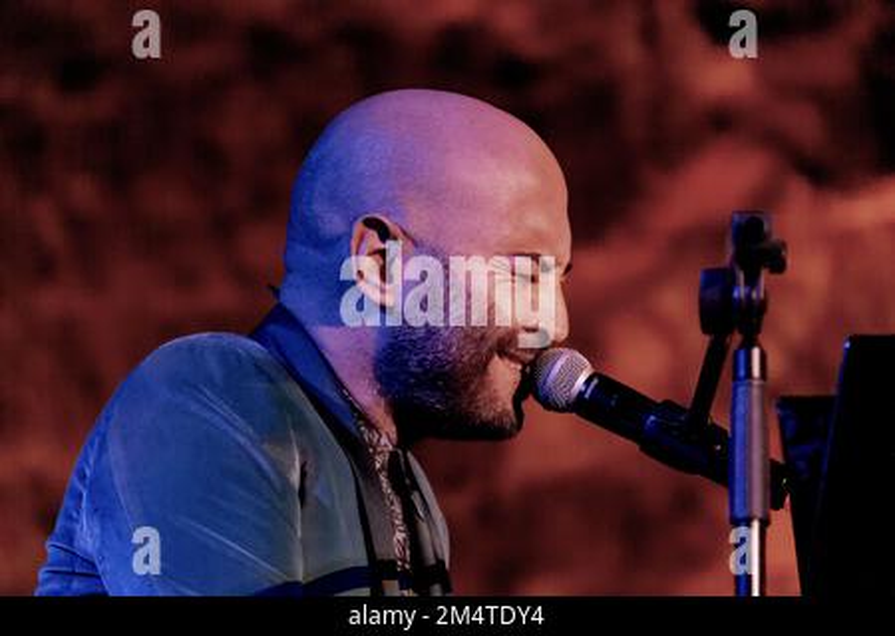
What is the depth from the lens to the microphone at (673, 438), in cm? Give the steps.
Edges: (530, 365), (786, 486)
Real span across the view ≈ 18.3 cm
Apparent span = √((786 - 530)² + (486 - 365)²) = 283 px
Focal length ≈ 5310 px
Depth = focal length × real span / apparent span = 5310 × 18.3 / 283 = 343.4 cm
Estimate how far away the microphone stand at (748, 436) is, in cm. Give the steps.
Edges: (760, 212), (736, 595)
Real span across the view ≈ 23.9 cm
Apparent span = √((760 - 736)² + (595 - 212)²) = 384 px
Depth = focal length × real span / apparent span = 5310 × 23.9 / 384 = 330.5 cm
